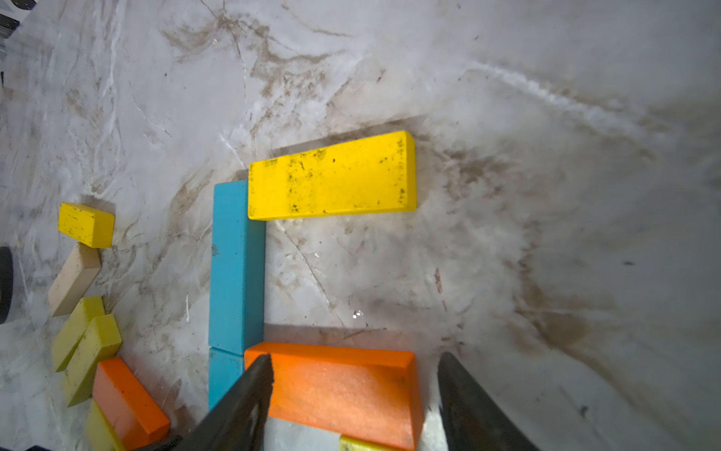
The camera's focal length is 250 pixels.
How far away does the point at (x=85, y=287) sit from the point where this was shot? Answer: 258 mm
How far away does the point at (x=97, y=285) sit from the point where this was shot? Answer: 251 mm
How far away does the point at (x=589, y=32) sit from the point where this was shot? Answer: 88 mm
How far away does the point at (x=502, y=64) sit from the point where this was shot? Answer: 99 mm
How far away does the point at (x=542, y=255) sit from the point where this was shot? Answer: 90 mm
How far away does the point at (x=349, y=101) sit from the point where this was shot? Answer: 130 mm
